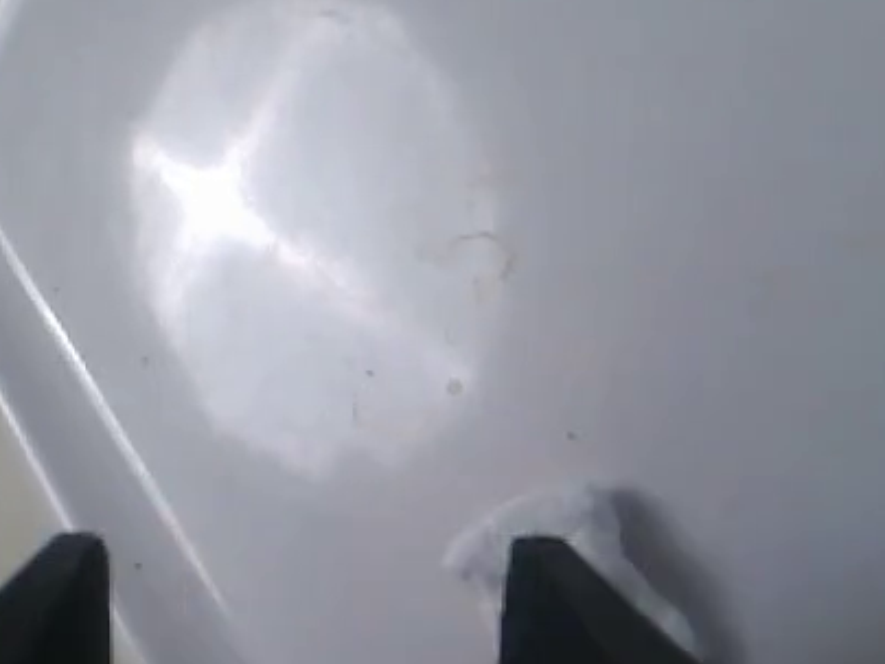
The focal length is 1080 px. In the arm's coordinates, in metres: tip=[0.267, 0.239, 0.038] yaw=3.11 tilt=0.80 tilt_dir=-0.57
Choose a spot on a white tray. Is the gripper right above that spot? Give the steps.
White tray: at (364, 193)
Spot straight below the gripper: (530, 554)
Error right in the image ≈ -0.034 m
Error up in the image ≈ 0.056 m
Image right, in the arm's axes = (cos(yaw), sin(yaw)) = (cos(3.11), sin(3.11)) = (-1.000, 0.032)
Image up, in the arm's axes = (-sin(yaw), cos(yaw)) = (-0.032, -1.000)
Move = error right × image right + error up × image up = -0.034 × (-1.000, 0.032) + 0.056 × (-0.032, -1.000) = (0.032, -0.057) m
Target = tip + move = (0.267, 0.239) + (0.032, -0.057) = (0.299, 0.182) m
Distance to move = √(0.032² + (-0.057)²) = 0.065 m
Lined up (within 0.02 m)? 0.065 ≥ 0.02, so no
